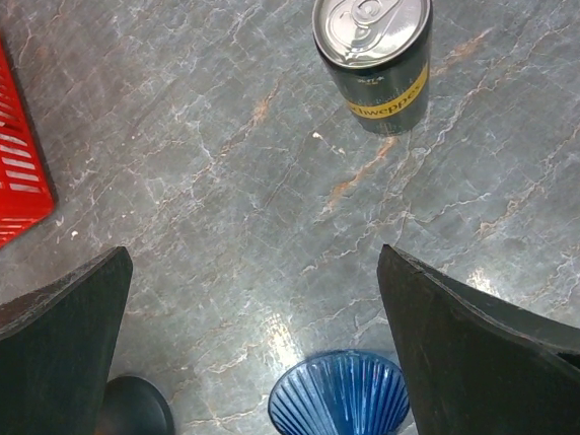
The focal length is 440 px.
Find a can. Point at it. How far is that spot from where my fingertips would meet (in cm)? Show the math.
Where the fingertips would meet: at (252, 257), depth ≈ 14.9 cm
Can: at (372, 16), depth ≈ 20.0 cm
Ahead = object depth − fingertip depth = 20.0 − 14.9 = 5.1 cm
Right of the fingertips ≈ 5.4 cm
Down from the fingertips ≈ -10.5 cm
Distance = √(ahead² + right² + down²) = √(5.1² + 5.4² + (-10.5)²) = 12.9 cm
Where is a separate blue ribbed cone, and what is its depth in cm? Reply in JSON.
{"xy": [340, 405], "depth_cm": 31.4}
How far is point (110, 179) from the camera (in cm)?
43.7
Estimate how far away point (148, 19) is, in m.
0.437
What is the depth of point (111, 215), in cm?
43.3
